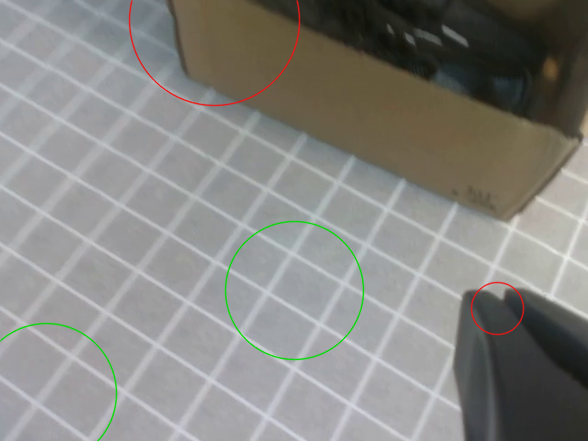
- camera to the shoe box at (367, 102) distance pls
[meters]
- Approximately 0.42 metres.
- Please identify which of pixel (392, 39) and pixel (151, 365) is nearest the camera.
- Pixel (151, 365).
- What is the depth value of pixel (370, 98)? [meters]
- Approximately 0.42 metres.
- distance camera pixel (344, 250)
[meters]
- Approximately 0.45 metres.
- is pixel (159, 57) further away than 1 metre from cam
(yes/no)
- No.
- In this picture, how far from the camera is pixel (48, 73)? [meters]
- Approximately 0.52 metres.
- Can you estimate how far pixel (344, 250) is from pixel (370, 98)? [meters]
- Approximately 0.12 metres.
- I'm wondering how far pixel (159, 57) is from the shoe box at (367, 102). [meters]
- Approximately 0.22 metres.
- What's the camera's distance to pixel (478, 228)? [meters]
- Approximately 0.47 metres.
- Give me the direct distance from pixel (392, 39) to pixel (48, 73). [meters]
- Approximately 0.32 metres.
